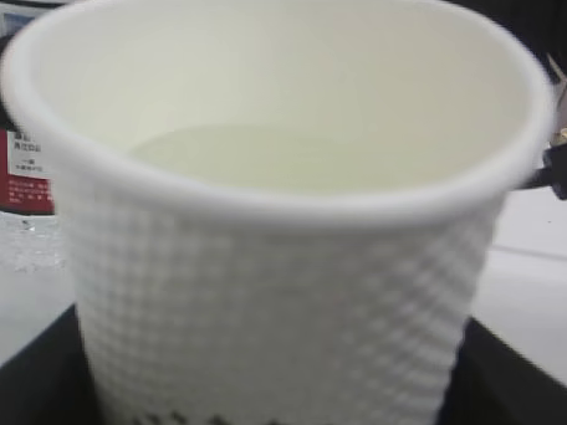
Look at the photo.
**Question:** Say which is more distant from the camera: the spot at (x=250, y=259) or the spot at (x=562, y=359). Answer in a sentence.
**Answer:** When the spot at (x=250, y=259) and the spot at (x=562, y=359) are compared by camera distance, the farther is the spot at (x=562, y=359).

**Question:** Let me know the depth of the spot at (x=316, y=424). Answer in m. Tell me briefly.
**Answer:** The camera depth at the spot at (x=316, y=424) is 0.076 m.

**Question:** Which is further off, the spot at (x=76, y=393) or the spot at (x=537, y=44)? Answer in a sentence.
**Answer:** Of the pair the spot at (x=76, y=393) and the spot at (x=537, y=44), the one farther out is the spot at (x=537, y=44).

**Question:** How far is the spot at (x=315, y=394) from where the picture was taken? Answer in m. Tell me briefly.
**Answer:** The camera depth at the spot at (x=315, y=394) is 0.072 m.

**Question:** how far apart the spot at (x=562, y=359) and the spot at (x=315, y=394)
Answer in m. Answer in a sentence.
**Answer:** The estimated distance from the spot at (x=315, y=394) to the spot at (x=562, y=359) is 0.281 m.

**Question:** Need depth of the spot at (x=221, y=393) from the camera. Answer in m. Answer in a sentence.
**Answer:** Seen from the camera, the spot at (x=221, y=393) lies at a depth of 0.073 m.

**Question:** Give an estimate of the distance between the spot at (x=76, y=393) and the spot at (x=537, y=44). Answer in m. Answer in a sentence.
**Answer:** Taking depth into account, the spot at (x=76, y=393) and the spot at (x=537, y=44) are 0.195 m apart.

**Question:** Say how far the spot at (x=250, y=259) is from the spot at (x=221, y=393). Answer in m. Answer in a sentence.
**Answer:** Between the spot at (x=250, y=259) and the spot at (x=221, y=393), the distance is 0.022 m.

